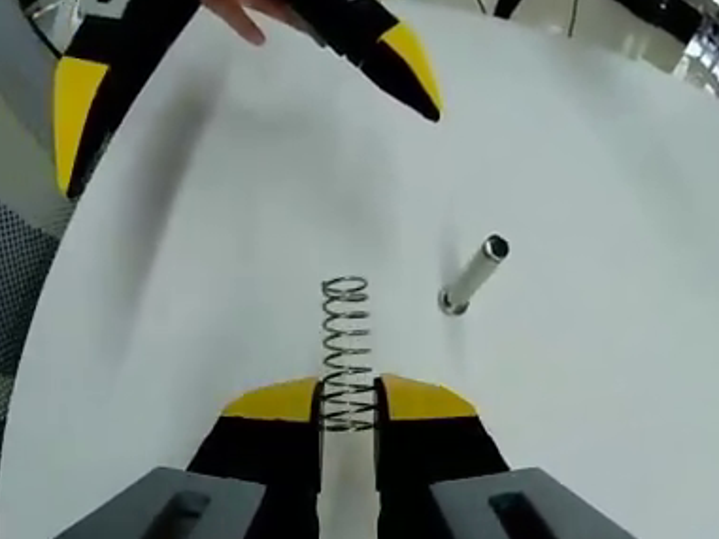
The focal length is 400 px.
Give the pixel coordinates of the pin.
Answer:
(474,276)

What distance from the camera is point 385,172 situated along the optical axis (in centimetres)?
25.1

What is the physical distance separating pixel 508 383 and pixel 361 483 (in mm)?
88

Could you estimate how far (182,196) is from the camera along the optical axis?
0.719 ft

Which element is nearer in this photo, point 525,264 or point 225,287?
point 225,287

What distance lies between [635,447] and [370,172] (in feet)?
0.796

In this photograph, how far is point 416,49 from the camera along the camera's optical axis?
6.55 inches

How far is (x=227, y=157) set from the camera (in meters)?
0.239

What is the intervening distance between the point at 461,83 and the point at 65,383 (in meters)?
0.364

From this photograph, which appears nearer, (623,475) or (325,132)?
(623,475)

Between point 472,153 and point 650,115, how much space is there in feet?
0.973

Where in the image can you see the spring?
[348, 319]

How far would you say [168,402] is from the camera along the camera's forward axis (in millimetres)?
164

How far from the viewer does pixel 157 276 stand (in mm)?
193

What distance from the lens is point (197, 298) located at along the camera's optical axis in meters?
0.191

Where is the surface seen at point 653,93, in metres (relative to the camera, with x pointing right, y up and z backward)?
(0.409, 0.218, -0.397)

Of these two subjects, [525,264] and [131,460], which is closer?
[131,460]

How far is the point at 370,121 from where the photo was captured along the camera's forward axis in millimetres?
273

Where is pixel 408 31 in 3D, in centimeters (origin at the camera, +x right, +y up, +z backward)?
(2.5, 11.3, -16.6)
